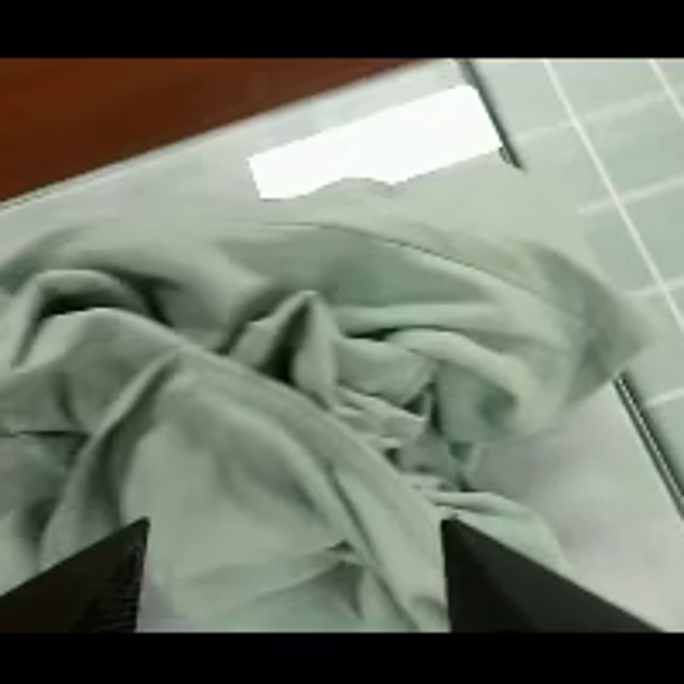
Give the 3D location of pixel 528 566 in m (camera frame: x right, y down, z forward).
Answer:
(0.039, 0.047, 0.164)

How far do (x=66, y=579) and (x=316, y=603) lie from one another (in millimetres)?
195

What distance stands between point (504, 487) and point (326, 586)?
0.302 ft

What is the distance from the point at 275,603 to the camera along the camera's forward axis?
32.6 centimetres

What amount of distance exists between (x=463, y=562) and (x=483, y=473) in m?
0.183

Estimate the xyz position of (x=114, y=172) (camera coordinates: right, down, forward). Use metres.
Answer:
(-0.120, -0.090, 0.413)

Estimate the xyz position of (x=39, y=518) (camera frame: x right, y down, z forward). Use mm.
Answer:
(-134, 78, 336)

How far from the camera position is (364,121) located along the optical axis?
16.62 inches

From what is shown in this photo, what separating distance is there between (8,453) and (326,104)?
242mm

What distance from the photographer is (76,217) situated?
0.404 metres

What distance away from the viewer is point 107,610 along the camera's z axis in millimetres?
157

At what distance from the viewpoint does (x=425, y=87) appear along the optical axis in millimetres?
430

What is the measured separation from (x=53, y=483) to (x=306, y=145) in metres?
0.214

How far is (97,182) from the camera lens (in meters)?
0.411

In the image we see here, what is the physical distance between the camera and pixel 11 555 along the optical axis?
0.326 m

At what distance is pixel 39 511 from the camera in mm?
338

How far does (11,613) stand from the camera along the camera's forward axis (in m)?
0.131

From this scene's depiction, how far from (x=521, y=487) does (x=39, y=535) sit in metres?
0.215
